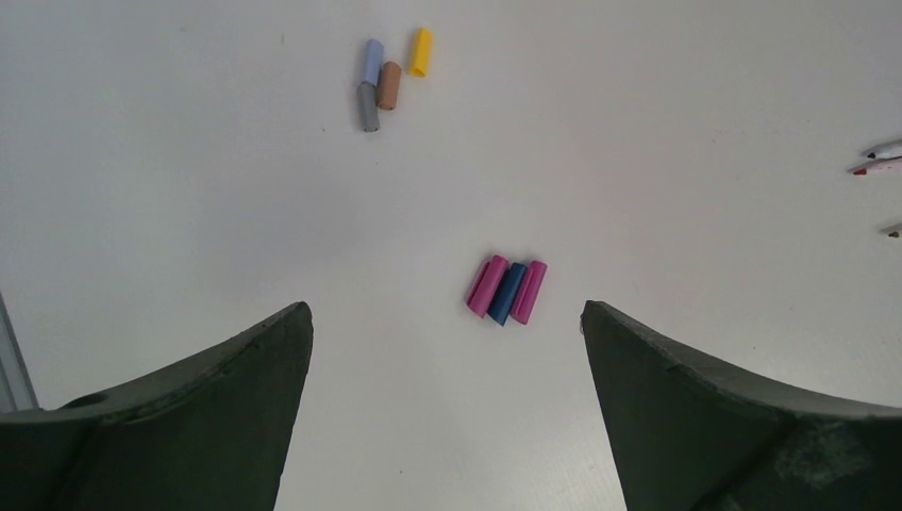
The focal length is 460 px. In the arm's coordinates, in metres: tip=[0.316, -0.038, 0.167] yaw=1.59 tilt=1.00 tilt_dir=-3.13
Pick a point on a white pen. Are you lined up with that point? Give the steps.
White pen: pixel (881, 154)
Going straight down, the gripper lands at: (450, 312)
Offset right in the image ≈ 0.298 m
Offset up in the image ≈ 0.105 m
Image right, in the arm's axes = (cos(yaw), sin(yaw)) = (cos(1.59), sin(1.59)) = (-0.019, 1.000)
Image up, in the arm's axes = (-sin(yaw), cos(yaw)) = (-1.000, -0.019)
Move = offset right × image right + offset up × image up = 0.298 × (-0.019, 1.000) + 0.105 × (-1.000, -0.019) = (-0.111, 0.296) m
New position = tip + move = (0.316, -0.038) + (-0.111, 0.296) = (0.205, 0.258) m
Length of the move = √((-0.111)² + 0.296²) = 0.316 m
Lined up (within 0.02 m)? 0.316 ≥ 0.02, so no
